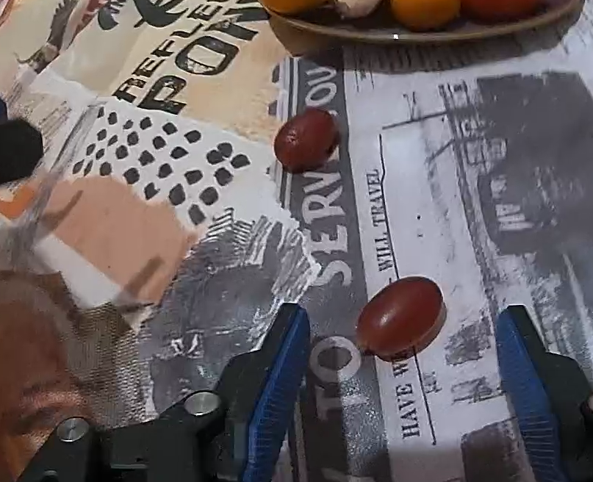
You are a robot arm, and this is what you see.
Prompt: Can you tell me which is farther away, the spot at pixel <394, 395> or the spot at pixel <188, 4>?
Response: The spot at pixel <188, 4>, it's more distant.

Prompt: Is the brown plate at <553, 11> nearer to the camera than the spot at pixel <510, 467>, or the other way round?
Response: The spot at pixel <510, 467> is closer to the camera.

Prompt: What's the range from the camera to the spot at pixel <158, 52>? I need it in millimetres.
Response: Its depth is about 270 millimeters.

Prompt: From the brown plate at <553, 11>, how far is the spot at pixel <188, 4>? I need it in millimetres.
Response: 246 millimeters

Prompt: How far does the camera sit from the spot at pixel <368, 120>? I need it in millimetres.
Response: Depth: 185 millimeters.

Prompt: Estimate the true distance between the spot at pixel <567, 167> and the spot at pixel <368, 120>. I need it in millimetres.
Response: The distance is about 84 millimeters.

